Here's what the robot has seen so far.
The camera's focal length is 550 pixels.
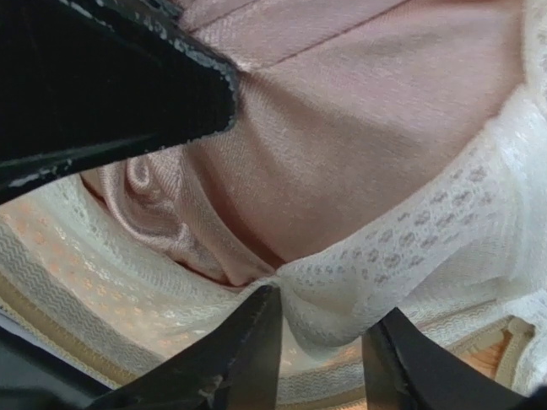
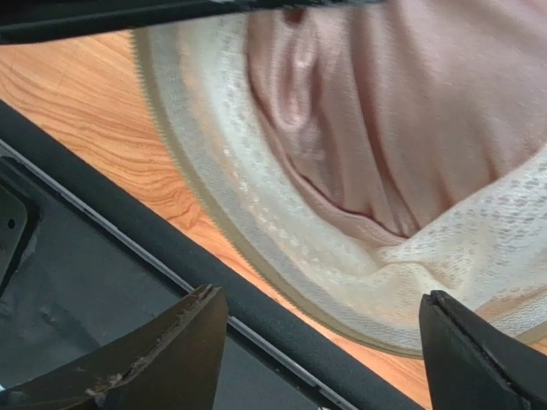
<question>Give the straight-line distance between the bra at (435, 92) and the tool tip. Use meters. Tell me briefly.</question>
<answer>0.063 m from the fingertips.</answer>
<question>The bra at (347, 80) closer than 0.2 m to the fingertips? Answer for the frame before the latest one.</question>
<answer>yes</answer>
